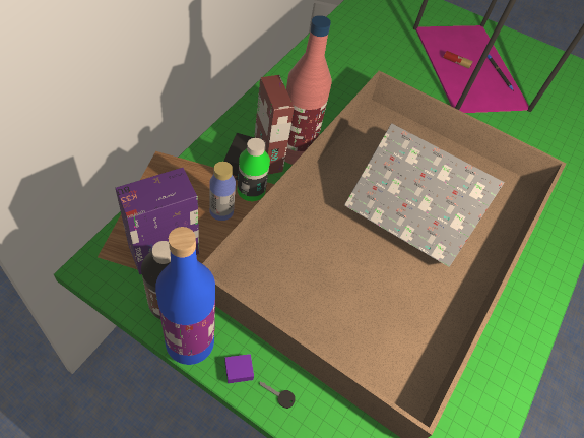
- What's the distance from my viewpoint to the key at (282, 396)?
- 80.4 centimetres
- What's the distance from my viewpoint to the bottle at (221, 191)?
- 89.9 centimetres
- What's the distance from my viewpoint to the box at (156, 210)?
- 76.9 centimetres
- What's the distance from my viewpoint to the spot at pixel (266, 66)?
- 161.7 centimetres
